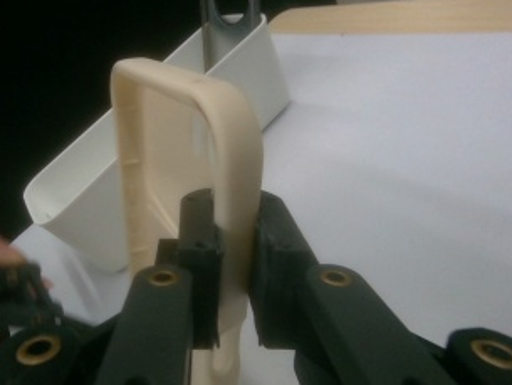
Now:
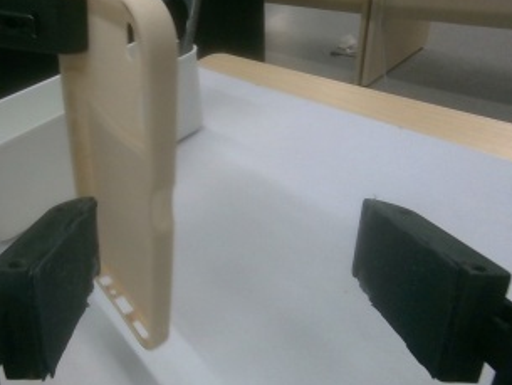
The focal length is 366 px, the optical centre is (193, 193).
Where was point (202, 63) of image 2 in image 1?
[273, 27]
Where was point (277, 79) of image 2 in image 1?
[364, 19]
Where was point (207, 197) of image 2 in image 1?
[316, 183]
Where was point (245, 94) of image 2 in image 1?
[331, 50]
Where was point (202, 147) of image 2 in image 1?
[295, 125]
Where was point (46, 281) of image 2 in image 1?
on the gripper
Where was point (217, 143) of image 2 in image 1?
[312, 116]
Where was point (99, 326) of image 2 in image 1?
hidden
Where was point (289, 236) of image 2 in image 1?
[434, 212]
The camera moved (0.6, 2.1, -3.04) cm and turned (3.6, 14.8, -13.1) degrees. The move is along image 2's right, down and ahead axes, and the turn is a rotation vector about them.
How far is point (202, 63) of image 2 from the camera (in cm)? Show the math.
In image 1: (273, 27)
Lens distortion: small
Without the rotation = (273, 27) rotated by (-3.6, -14.8, 13.1) degrees = (208, 69)
Shift in x = 208 - 202 = 6 px, too small to triangulate
Estimated depth: about 65.2 cm
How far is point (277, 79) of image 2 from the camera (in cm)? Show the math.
In image 1: (364, 19)
Lens distortion: small
Without the rotation = (364, 19) rotated by (-3.6, -14.8, 13.1) degrees = (285, 88)
Shift in y = 88 - 79 = 9 px, too small to triangulate
Estimated depth: about 54.8 cm
